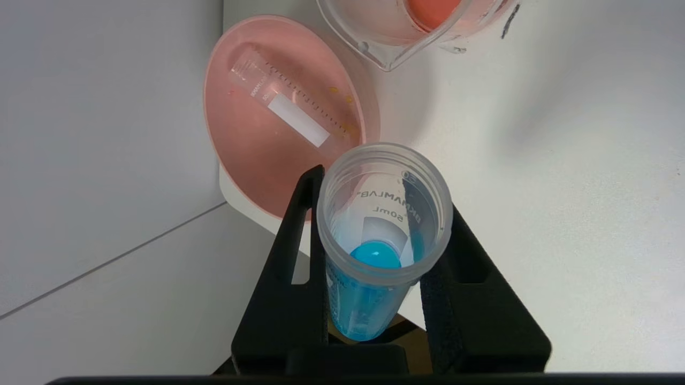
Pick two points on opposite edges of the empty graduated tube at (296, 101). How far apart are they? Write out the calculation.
True span ≈ 2.9 cm
Edge pixels: (282, 119), (305, 91)
Span in pixels = √((305 − 282)² + (119 − 91)²) = 36 px
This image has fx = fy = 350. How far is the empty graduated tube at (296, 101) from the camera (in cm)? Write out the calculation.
Depth = focal length × true span ÷ span in pixels = 350 × 2.9 ÷ 36 = 28.2 cm
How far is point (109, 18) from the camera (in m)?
0.250
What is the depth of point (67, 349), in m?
0.342
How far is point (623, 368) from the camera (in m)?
0.260
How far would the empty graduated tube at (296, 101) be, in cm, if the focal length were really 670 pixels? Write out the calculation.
Depth = focal length × true span ÷ span in pixels = 670 × 2.9 ÷ 36 = 54.0 cm
